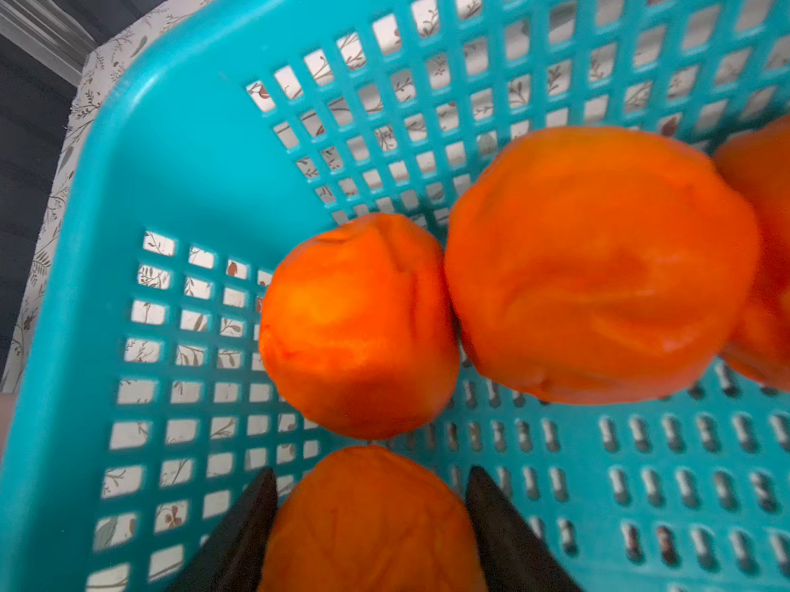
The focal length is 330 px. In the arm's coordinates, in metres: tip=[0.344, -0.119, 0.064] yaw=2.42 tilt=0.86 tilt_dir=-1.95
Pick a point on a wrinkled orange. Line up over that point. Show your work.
Wrinkled orange: pixel (370, 534)
Where the gripper would land: (369, 483)
Gap right in the picture ≈ 0.010 m
Gap up in the picture ≈ -0.005 m
Picture right, in the arm's axes = (cos(yaw), sin(yaw)) = (cos(2.42), sin(2.42)) = (-0.751, 0.661)
Picture up, in the arm's axes = (-sin(yaw), cos(yaw)) = (-0.661, -0.751)
Move = gap right × picture right + gap up × picture up = 0.010 × (-0.751, 0.661) + (-0.005) × (-0.661, -0.751) = (-0.004, 0.010) m
Target = tip + move = (0.344, -0.119) + (-0.004, 0.010) = (0.340, -0.109) m
Distance to move = √((-0.004)² + 0.010²) = 0.011 m
Lined up before the move (within 0.02 m)? 0.011 < 0.02, so yes
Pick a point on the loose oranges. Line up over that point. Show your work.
Loose oranges: pixel (602, 267)
Where the gripper would land: (369, 483)
Gap right in the picture ≈ 0.059 m
Gap up in the picture ≈ 0.043 m
Picture right, in the arm's axes = (cos(yaw), sin(yaw)) = (cos(2.42), sin(2.42)) = (-0.751, 0.661)
Picture up, in the arm's axes = (-sin(yaw), cos(yaw)) = (-0.661, -0.751)
Move = gap right × picture right + gap up × picture up = 0.059 × (-0.751, 0.661) + 0.043 × (-0.661, -0.751) = (-0.073, 0.007) m
Target = tip + move = (0.344, -0.119) + (-0.073, 0.007) = (0.271, -0.112) m
Distance to move = √((-0.073)² + 0.007²) = 0.073 m
Lined up before the move (within 0.02 m)? 0.073 ≥ 0.02, so no
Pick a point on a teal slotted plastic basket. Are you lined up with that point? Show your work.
Teal slotted plastic basket: pixel (64, 307)
Where the gripper would land: (369, 483)
Gap right in the picture ≈ -0.060 m
Gap up in the picture ≈ 0.041 m
Picture right, in the arm's axes = (cos(yaw), sin(yaw)) = (cos(2.42), sin(2.42)) = (-0.751, 0.661)
Picture up, in the arm's axes = (-sin(yaw), cos(yaw)) = (-0.661, -0.751)
Move = gap right × picture right + gap up × picture up = -0.060 × (-0.751, 0.661) + 0.041 × (-0.661, -0.751) = (0.018, -0.070) m
Target = tip + move = (0.344, -0.119) + (0.018, -0.070) = (0.362, -0.189) m
Distance to move = √(0.018² + (-0.070)²) = 0.072 m
Lined up (within 0.02 m)? 0.072 ≥ 0.02, so no
